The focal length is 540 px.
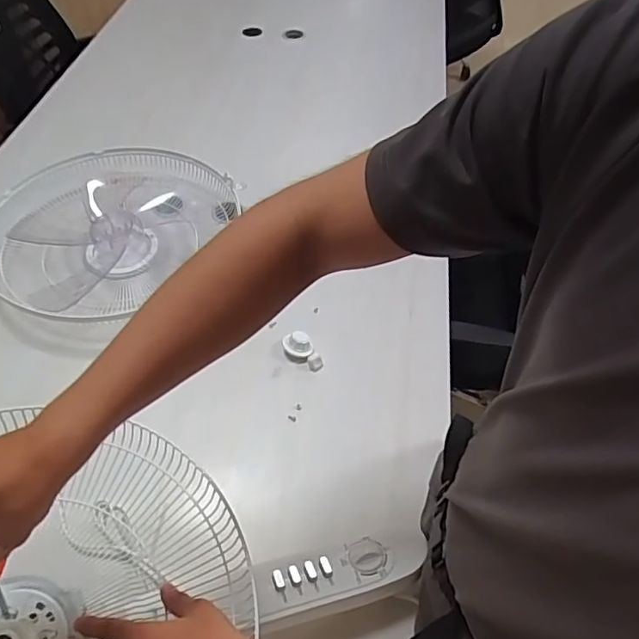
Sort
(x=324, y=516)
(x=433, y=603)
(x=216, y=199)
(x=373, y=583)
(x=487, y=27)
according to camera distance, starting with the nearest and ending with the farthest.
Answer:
(x=433, y=603) → (x=373, y=583) → (x=324, y=516) → (x=216, y=199) → (x=487, y=27)

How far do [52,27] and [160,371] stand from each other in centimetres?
149.2

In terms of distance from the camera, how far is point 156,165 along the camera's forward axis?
3.762 feet

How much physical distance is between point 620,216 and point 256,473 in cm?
61.5

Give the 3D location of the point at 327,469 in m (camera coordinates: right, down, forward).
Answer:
(0.011, 0.216, 0.773)

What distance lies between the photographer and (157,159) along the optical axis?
1.129m

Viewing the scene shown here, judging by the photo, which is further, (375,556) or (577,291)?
(375,556)

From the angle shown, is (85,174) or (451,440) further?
(85,174)

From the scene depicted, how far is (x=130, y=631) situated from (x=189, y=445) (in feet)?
1.070

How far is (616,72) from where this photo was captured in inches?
10.10

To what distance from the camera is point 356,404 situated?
806mm

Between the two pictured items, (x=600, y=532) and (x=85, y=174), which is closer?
(x=600, y=532)

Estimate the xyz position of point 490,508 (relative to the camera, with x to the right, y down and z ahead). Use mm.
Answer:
(125, 139, 392)

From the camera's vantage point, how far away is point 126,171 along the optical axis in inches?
44.80

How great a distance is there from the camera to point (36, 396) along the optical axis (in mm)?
837

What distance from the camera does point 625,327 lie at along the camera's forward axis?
26.1 cm

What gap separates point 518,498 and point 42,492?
0.323 m

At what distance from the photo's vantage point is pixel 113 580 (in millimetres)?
650

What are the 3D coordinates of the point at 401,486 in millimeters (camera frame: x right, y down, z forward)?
(115, 235, 754)

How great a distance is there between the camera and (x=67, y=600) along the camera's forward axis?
0.512 metres

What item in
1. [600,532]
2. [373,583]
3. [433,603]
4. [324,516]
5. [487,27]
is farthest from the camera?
[487,27]

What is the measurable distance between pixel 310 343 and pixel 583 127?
618mm

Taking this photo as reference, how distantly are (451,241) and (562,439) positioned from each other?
148 mm
